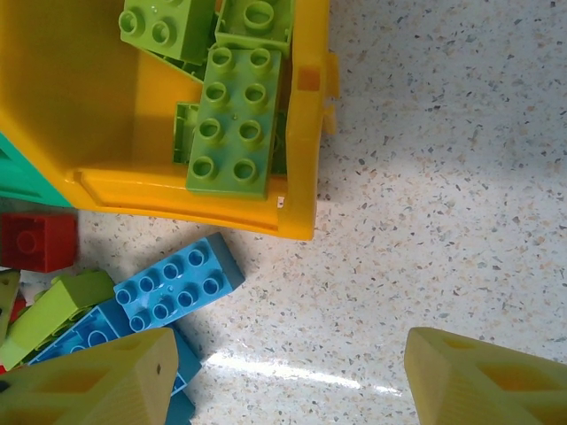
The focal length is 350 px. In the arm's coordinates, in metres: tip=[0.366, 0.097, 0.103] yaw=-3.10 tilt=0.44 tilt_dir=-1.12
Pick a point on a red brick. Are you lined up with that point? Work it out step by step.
Red brick: at (35, 242)
Where the gripper would land: (322, 271)
Error right in the picture ≈ -0.157 m
Error up in the picture ≈ 0.017 m
Picture right, in the arm's axes = (cos(yaw), sin(yaw)) = (cos(-3.10), sin(-3.10)) = (-0.999, -0.042)
Picture up, in the arm's axes = (-sin(yaw), cos(yaw)) = (0.042, -0.999)
Move = error right × picture right + error up × picture up = -0.157 × (-0.999, -0.042) + 0.017 × (0.042, -0.999) = (0.158, -0.010) m
New position = tip + move = (0.366, 0.097) + (0.158, -0.010) = (0.524, 0.087) m
Distance to move = √(0.158² + (-0.010)²) = 0.158 m
Lined up (within 0.02 m)? 0.158 ≥ 0.02, so no
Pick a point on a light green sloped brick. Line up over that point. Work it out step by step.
Light green sloped brick: at (53, 310)
Where the gripper would land: (322, 271)
Error right in the picture ≈ -0.139 m
Error up in the picture ≈ -0.018 m
Picture right, in the arm's axes = (cos(yaw), sin(yaw)) = (cos(-3.10), sin(-3.10)) = (-0.999, -0.042)
Picture up, in the arm's axes = (-sin(yaw), cos(yaw)) = (0.042, -0.999)
Move = error right × picture right + error up × picture up = -0.139 × (-0.999, -0.042) + (-0.018) × (0.042, -0.999) = (0.138, 0.024) m
New position = tip + move = (0.366, 0.097) + (0.138, 0.024) = (0.504, 0.121) m
Distance to move = √(0.138² + 0.024²) = 0.140 m
Lined up before moving (within 0.02 m)? 0.140 ≥ 0.02, so no
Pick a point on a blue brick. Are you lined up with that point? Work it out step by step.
Blue brick: at (178, 282)
Where the gripper would land: (322, 271)
Error right in the picture ≈ -0.073 m
Error up in the picture ≈ -0.004 m
Picture right, in the arm's axes = (cos(yaw), sin(yaw)) = (cos(-3.10), sin(-3.10)) = (-0.999, -0.042)
Picture up, in the arm's axes = (-sin(yaw), cos(yaw)) = (0.042, -0.999)
Move = error right × picture right + error up × picture up = -0.073 × (-0.999, -0.042) + (-0.004) × (0.042, -0.999) = (0.073, 0.007) m
New position = tip + move = (0.366, 0.097) + (0.073, 0.007) = (0.439, 0.104) m
Distance to move = √(0.073² + 0.007²) = 0.073 m
Lined up (within 0.02 m)? 0.073 ≥ 0.02, so no
